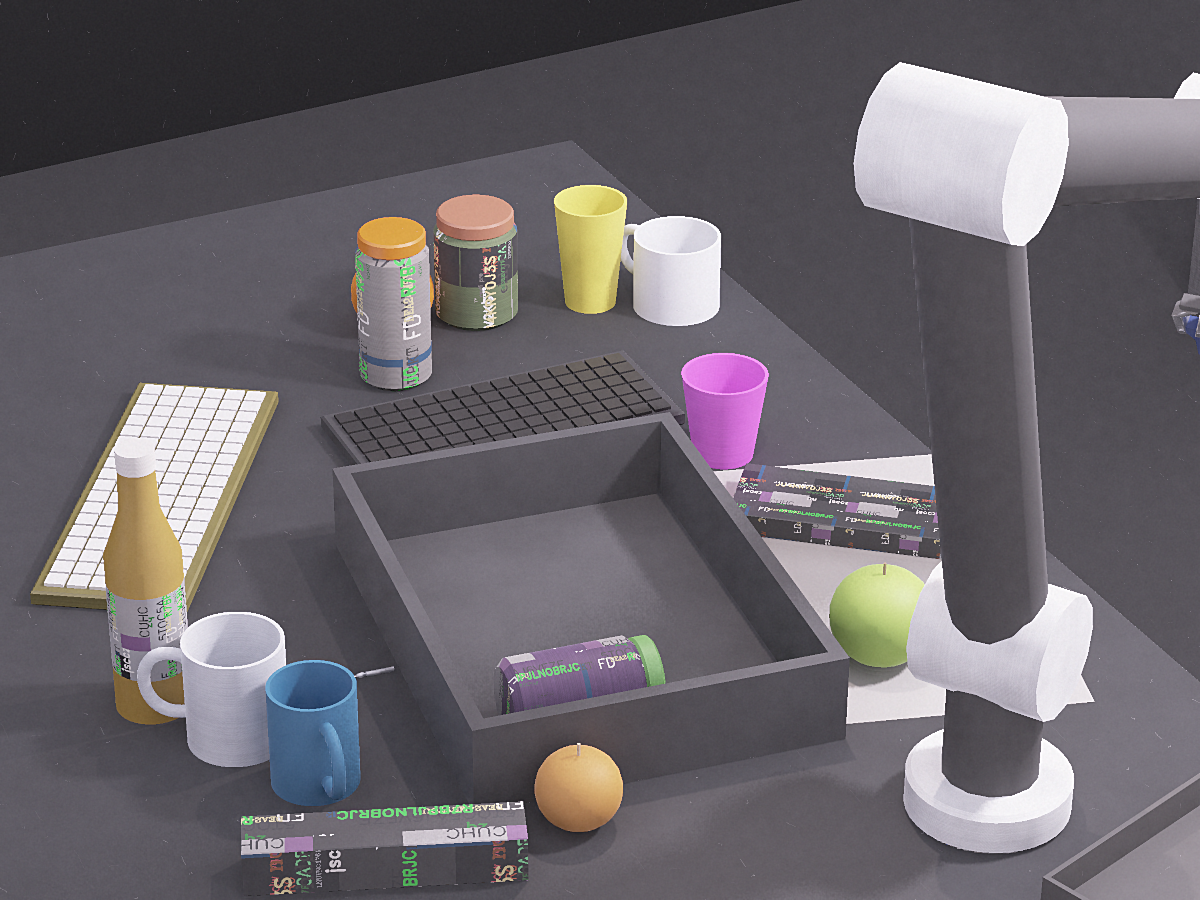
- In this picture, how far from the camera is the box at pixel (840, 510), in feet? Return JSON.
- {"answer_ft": 9.0}
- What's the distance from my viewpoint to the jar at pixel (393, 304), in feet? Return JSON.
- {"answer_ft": 9.6}
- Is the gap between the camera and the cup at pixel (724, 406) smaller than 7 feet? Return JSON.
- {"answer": false}
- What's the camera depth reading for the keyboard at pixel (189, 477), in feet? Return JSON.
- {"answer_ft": 9.2}
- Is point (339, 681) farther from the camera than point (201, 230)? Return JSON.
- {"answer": false}
